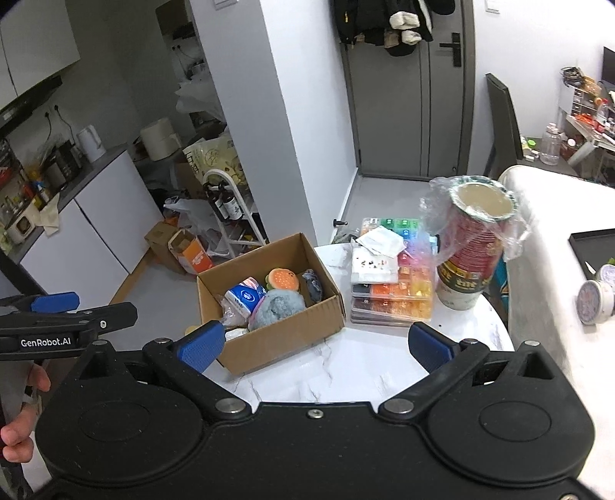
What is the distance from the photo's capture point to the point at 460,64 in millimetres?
1229

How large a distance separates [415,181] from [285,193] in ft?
3.78

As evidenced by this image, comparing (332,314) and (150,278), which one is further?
(150,278)

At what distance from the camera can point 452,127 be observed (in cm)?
155.1

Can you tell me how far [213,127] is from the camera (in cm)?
174.9

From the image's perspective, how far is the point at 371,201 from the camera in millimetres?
1816

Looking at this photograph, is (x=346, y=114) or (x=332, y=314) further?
(x=346, y=114)

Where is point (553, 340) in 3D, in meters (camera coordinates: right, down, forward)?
(0.694, 0.252, 0.593)

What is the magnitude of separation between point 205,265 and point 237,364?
1.23 m

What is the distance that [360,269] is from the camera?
0.46 m

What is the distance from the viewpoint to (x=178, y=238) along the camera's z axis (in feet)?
4.67

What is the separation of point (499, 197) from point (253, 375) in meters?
0.46

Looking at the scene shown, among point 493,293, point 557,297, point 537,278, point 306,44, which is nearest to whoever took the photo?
point 557,297

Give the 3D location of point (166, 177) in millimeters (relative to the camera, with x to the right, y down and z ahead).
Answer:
(-1030, -530, 1743)

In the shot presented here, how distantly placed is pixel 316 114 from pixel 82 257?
1.48 m

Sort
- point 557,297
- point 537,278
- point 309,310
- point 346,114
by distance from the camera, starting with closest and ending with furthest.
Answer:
point 309,310, point 557,297, point 537,278, point 346,114

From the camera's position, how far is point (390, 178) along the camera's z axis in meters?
1.97

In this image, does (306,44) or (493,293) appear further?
(493,293)

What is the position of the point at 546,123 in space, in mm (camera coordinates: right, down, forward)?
(1464, -831, 1230)

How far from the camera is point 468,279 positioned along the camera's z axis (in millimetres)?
384

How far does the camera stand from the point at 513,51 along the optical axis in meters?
1.02

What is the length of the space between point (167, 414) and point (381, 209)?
179.1 centimetres

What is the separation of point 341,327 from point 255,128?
809mm
